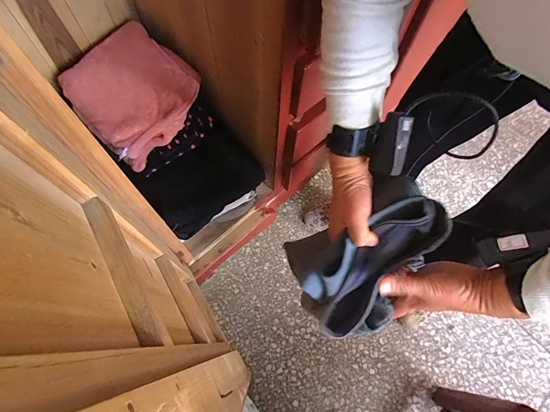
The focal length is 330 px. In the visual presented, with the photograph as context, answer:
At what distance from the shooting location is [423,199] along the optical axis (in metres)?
0.39

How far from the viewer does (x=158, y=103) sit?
0.72 meters

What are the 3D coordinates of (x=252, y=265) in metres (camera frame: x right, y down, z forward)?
(-0.073, 0.191, 1.058)

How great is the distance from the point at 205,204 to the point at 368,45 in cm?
54.5

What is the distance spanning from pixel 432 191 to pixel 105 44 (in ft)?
3.59

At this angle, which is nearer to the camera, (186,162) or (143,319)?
(143,319)

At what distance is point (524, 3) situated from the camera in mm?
233

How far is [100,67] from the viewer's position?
0.73 m

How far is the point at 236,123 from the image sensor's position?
33.81 inches

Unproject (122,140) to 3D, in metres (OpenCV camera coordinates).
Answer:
(-0.332, -0.142, 0.708)

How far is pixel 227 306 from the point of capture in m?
1.00

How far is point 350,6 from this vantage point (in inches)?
12.86

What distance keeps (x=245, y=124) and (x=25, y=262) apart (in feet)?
2.21

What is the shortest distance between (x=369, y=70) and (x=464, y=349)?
967 mm

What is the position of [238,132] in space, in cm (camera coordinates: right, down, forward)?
(-10.0, -20.0, 88.8)

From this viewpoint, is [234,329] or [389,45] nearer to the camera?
[389,45]

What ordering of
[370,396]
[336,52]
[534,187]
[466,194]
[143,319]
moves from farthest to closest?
[466,194], [370,396], [534,187], [336,52], [143,319]

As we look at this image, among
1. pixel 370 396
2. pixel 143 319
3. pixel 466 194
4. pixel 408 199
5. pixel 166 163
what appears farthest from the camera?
pixel 466 194

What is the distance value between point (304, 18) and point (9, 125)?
14.42 inches

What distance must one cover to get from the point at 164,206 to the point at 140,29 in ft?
1.41

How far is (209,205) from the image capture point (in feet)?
2.62

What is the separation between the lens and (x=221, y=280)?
102.9cm
